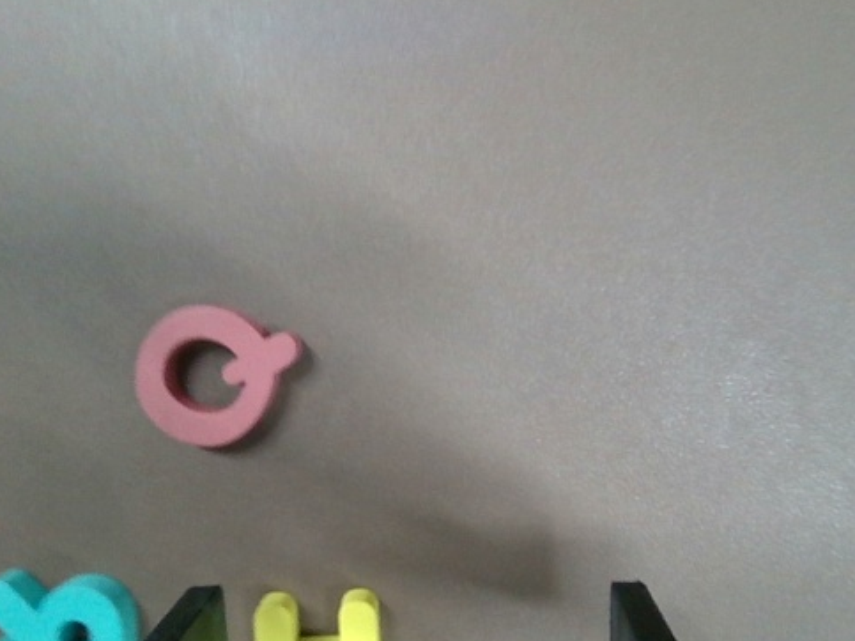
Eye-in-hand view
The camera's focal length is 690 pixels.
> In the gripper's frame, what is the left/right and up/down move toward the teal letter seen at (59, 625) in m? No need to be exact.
0.09 metres left, 0.01 metres down
